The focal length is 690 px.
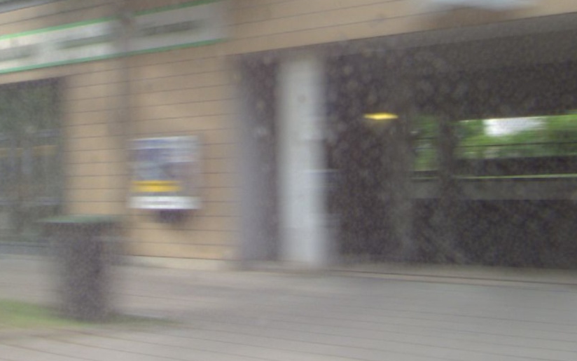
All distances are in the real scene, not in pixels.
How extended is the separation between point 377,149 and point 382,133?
493 mm

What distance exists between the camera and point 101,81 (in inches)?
422

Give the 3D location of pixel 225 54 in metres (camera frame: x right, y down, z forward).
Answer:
(-0.92, -1.73, 9.77)

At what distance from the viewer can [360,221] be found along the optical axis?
14.9 m

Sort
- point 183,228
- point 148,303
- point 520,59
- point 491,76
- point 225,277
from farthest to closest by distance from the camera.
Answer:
point 491,76 → point 520,59 → point 183,228 → point 225,277 → point 148,303

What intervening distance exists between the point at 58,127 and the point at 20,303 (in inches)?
191

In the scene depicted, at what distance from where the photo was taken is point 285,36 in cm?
937

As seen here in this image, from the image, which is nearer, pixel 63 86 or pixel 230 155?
pixel 230 155

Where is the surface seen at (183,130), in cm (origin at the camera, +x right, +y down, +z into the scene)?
(-157, -72, 1011)

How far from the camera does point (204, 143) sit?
998cm

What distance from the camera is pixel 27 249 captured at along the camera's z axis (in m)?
12.0

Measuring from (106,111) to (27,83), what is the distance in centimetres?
224

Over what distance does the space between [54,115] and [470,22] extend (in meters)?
7.65

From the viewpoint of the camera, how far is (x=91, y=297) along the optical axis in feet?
21.8

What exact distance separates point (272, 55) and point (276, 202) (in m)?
2.45

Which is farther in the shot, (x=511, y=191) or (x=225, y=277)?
(x=511, y=191)

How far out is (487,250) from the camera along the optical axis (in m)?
28.1

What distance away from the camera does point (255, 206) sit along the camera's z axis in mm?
10555

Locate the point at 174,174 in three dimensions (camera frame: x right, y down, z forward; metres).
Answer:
(-1.65, -0.09, 9.80)

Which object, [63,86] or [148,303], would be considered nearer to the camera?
[148,303]

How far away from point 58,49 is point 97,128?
59.5 inches

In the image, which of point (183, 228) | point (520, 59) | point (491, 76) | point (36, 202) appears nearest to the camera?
point (183, 228)

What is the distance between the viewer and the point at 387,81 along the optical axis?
16738mm
